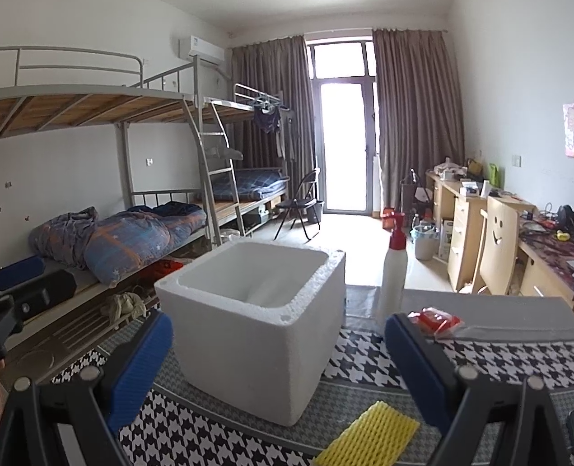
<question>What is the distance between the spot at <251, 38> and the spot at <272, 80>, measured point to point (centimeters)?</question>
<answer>87.4 centimeters</answer>
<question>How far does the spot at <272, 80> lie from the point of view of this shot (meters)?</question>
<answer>3.634 meters</answer>
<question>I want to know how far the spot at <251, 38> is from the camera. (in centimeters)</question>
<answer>353.6 centimeters</answer>
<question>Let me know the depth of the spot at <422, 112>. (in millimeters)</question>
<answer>3113 millimeters</answer>
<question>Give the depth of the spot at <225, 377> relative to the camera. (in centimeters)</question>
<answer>27.3 centimeters</answer>
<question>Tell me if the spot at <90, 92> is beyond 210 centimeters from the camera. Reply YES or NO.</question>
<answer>NO</answer>
